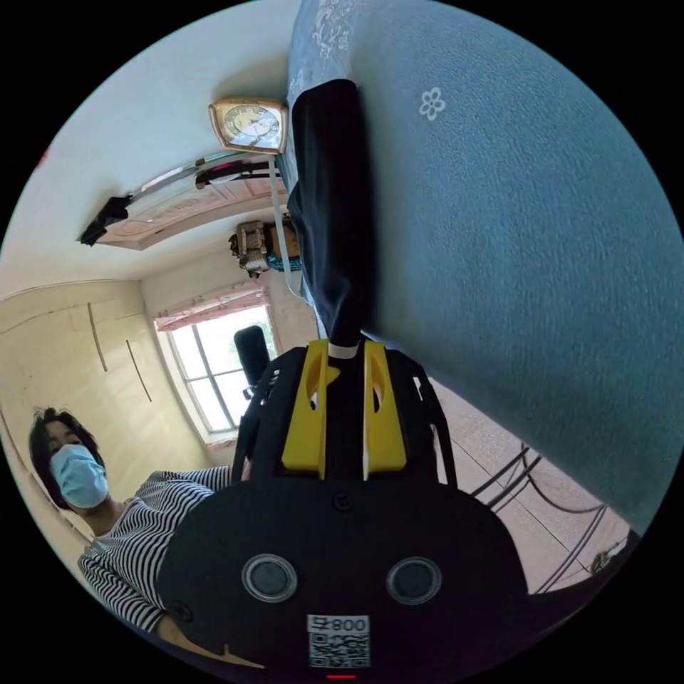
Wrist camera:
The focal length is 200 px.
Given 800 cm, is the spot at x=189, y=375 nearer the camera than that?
Yep
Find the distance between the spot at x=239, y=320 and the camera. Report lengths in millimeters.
Approx. 3437 mm
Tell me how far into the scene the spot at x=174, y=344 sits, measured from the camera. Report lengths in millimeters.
Approx. 3268 mm
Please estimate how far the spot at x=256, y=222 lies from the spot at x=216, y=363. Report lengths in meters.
Approx. 2.912 m
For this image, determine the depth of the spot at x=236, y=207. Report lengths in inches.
Approx. 69.3 in
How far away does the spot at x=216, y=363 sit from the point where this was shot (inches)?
Approx. 144.1 in
